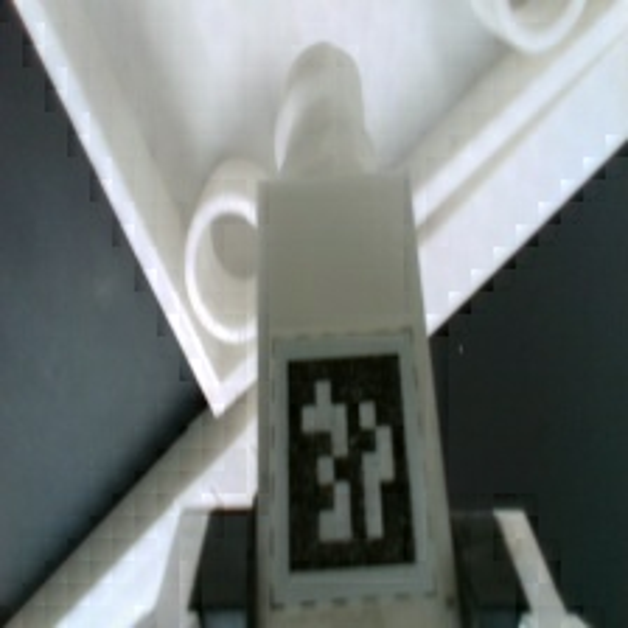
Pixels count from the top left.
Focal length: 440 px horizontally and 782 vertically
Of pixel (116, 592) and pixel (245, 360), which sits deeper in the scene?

Pixel (116, 592) is further.

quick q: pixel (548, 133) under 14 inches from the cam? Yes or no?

yes

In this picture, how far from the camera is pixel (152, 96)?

6.5 inches, roughly.

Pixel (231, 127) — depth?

About 6.6 inches from the camera.

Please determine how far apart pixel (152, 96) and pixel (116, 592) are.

Around 4.8 inches.

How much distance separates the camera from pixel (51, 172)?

The camera is 6.8 inches from pixel (51, 172).

